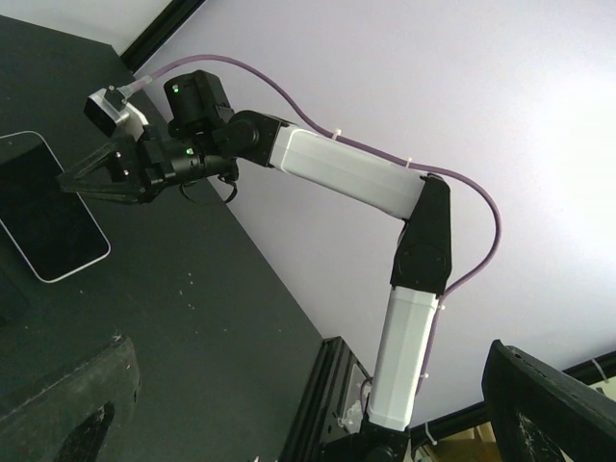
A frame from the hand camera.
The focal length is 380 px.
is the phone located at (52,228) on the gripper's right side
(Y/N)
N
Along the approach axis only, how far from the fingertips to the phone located at (52,228)? No need to be exact. Tell me briefly.
27cm from the fingertips.
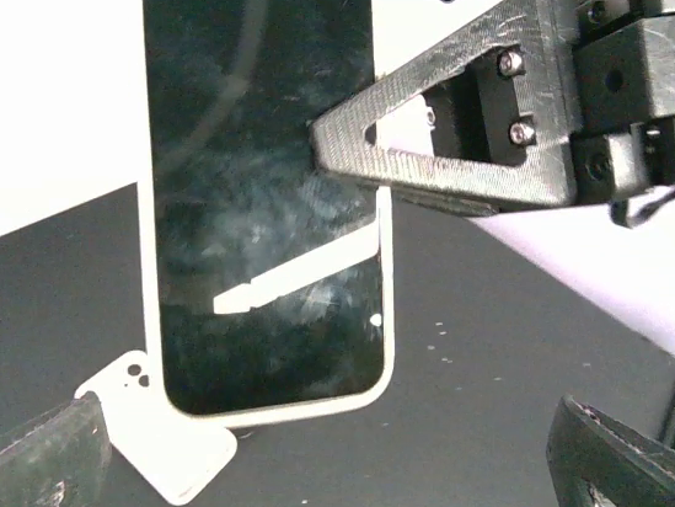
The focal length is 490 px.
is the phone located at (271,315) on the gripper's right side
(Y/N)
N
Along the approach axis only, how far from the fingertips to the phone located at (271,315)? No need to be exact. Tell me briefly.
5cm from the fingertips.
